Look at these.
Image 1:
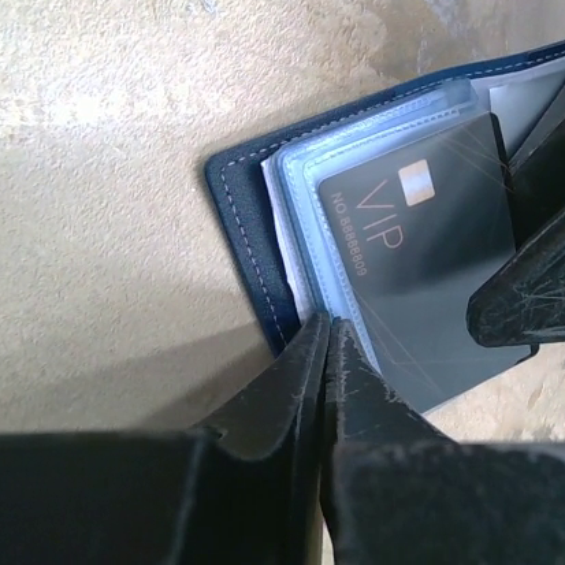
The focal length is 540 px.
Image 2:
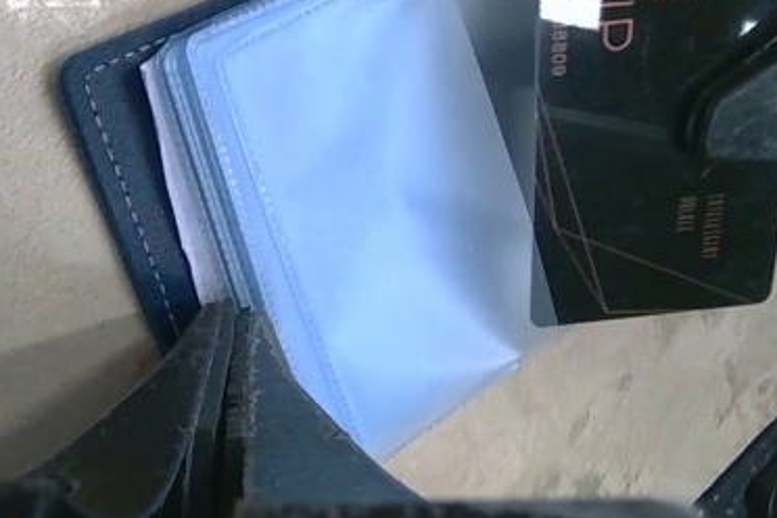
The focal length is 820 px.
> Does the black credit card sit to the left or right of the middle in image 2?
Right
